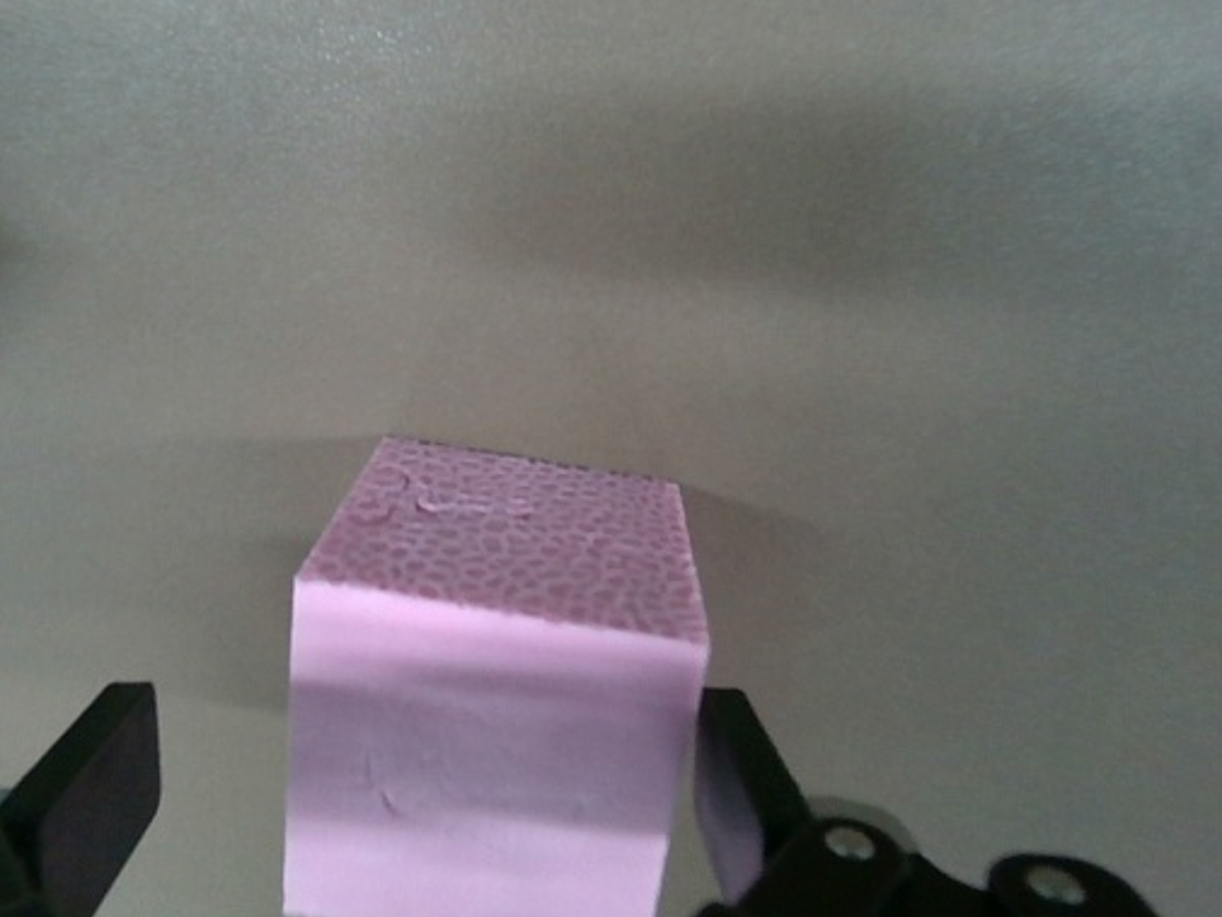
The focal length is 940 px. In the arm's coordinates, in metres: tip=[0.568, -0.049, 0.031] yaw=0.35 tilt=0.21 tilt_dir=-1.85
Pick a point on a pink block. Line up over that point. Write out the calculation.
Pink block: pixel (497, 707)
Going straight down, the gripper lands at: (425, 742)
Error right in the picture ~ 0.015 m
Error up in the picture ~ 0.022 m
Picture right, in the arm's axes = (cos(yaw), sin(yaw)) = (cos(0.35), sin(0.35)) = (0.939, 0.343)
Picture up, in the arm's axes = (-sin(yaw), cos(yaw)) = (-0.343, 0.939)
Move = error right * picture right + error up * picture up = 0.015 * (0.939, 0.343) + 0.022 * (-0.343, 0.939) = (0.007, 0.026) m
New position = tip + move = (0.568, -0.049) + (0.007, 0.026) = (0.575, -0.023) m
Length of the move = sqrt(0.007**2 + 0.026**2) = 0.027 m
Lined up before the move (within 0.02 m)? 0.027 >= 0.02, so no
